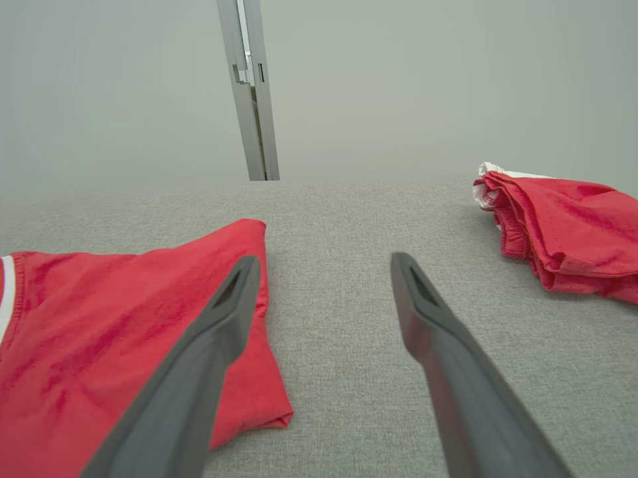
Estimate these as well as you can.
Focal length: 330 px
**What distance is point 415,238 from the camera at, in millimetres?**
About 328 mm.

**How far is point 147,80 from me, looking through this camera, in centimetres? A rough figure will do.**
The depth is 69 cm.

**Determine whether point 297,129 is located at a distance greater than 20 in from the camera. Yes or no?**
yes

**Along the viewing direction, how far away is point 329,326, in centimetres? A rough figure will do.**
24 cm or so.

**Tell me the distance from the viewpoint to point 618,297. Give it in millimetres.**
250 mm or so.

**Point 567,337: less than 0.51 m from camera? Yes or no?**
yes

